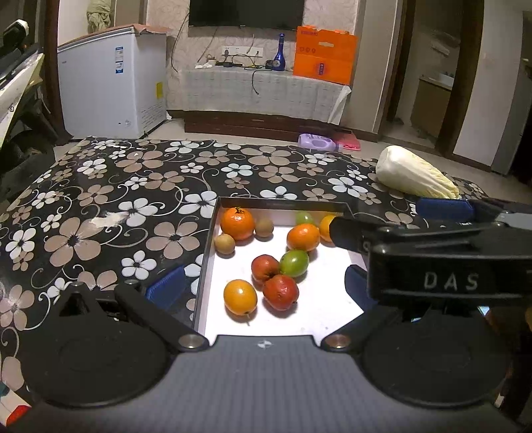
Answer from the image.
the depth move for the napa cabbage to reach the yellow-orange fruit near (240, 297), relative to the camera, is closer
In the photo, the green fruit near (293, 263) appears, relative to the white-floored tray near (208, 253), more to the right.
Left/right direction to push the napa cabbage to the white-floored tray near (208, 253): left.
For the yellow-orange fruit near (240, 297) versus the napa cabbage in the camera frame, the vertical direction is down.
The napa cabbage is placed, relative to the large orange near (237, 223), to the right in this shot.
